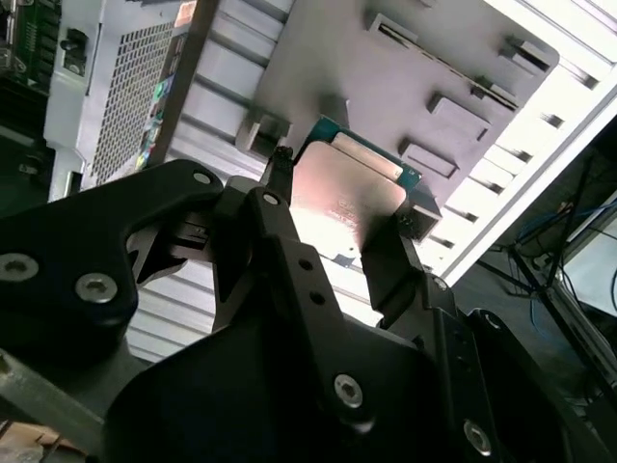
the point at (106, 268) further than 2.8 cm from cam
A) Yes
B) No
Answer: A
the cpu at (351, 193) further than 20 cm from cam
A) Yes
B) No
Answer: B
the point at (599, 208) further than 190 cm from cam
A) No
B) Yes
Answer: A
the point at (174, 183) further than 20 cm from cam
A) Yes
B) No
Answer: B
the point at (200, 65) further than 60 cm from cam
A) No
B) Yes
Answer: A
